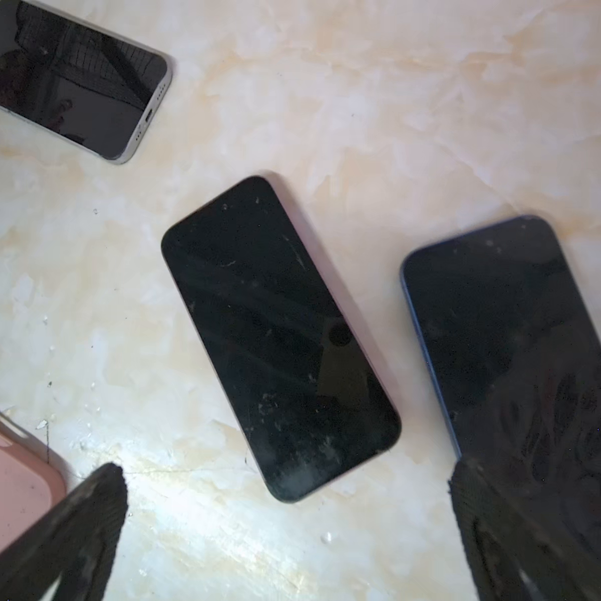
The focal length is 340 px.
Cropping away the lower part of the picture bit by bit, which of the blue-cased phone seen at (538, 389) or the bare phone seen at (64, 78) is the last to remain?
the bare phone
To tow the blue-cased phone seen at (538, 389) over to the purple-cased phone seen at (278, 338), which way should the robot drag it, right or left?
left
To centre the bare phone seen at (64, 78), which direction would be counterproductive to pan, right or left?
right
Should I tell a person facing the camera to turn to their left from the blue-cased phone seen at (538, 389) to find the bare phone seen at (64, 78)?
no
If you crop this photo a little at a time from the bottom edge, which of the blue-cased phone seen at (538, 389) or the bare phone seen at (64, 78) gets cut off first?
the blue-cased phone
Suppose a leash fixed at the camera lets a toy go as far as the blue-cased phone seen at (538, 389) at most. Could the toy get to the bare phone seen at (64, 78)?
no
